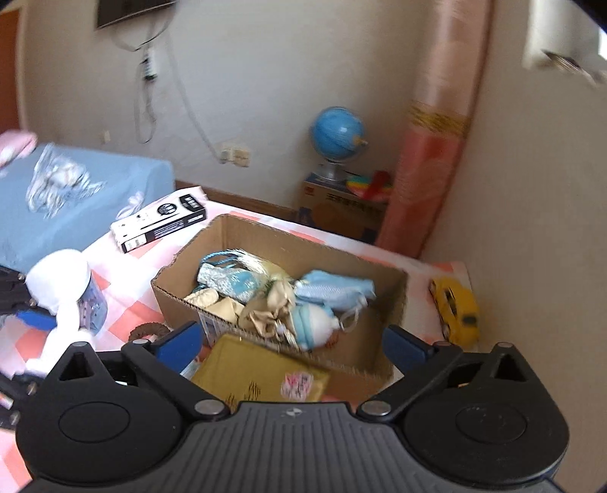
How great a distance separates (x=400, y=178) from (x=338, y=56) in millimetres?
602

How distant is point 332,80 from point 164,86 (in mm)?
893

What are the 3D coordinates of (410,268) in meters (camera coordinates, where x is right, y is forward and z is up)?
(0.174, 0.402, -0.012)

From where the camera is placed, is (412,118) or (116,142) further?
(116,142)

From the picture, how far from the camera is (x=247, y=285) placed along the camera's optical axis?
1.002 ft

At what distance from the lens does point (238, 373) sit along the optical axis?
193 mm

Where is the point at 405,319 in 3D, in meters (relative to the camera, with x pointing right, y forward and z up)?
(0.137, 0.326, -0.073)

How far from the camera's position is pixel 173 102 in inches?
48.29

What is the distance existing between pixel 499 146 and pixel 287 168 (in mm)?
1001

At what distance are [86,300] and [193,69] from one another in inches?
51.97

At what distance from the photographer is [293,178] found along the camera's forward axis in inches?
50.60

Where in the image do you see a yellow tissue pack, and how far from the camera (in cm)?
[261,376], 19.4 cm

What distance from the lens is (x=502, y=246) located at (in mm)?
313

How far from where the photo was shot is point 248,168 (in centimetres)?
133.5

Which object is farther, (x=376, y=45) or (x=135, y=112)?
(x=135, y=112)

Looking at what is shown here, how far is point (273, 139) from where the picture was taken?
119.9 cm

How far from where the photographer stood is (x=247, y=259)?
13.22 inches

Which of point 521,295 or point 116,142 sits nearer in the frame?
point 521,295
